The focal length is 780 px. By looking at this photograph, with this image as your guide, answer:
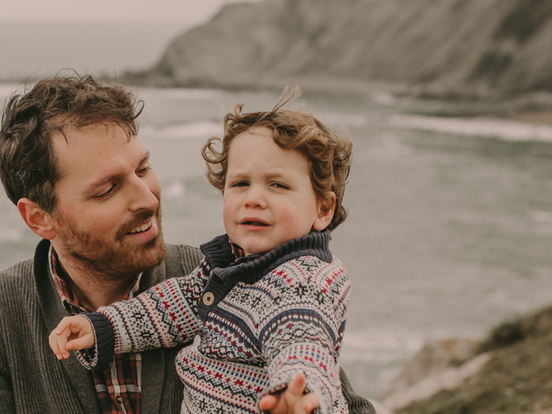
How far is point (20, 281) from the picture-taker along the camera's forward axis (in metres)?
2.17

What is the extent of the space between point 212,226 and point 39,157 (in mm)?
25403

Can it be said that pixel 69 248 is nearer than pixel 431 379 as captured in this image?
Yes

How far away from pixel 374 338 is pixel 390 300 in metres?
3.11

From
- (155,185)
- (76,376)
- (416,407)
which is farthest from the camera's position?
(416,407)

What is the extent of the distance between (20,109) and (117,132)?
314mm

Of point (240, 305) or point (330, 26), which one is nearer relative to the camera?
point (240, 305)

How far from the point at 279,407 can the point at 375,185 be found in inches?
1378

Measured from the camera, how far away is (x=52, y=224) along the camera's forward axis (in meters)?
2.25

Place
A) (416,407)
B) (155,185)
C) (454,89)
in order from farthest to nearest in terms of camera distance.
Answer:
(454,89) > (416,407) > (155,185)

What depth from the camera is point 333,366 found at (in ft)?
6.41

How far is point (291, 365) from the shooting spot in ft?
6.00

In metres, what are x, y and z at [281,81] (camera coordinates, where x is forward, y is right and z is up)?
(74.22, 0.17, 11.33)

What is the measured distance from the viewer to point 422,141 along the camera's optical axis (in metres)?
49.0

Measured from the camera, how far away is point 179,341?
2145 mm

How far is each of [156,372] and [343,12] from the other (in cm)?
7761

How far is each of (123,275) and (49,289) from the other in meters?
0.22

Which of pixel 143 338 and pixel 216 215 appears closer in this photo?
pixel 143 338

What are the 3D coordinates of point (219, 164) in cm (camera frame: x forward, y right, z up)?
(253, -19, 13)

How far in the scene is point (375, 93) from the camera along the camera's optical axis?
69.3 m

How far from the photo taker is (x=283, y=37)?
257 ft

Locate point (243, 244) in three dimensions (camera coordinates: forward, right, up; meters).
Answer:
(2.23, -0.09, -0.11)

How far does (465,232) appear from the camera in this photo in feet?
94.1
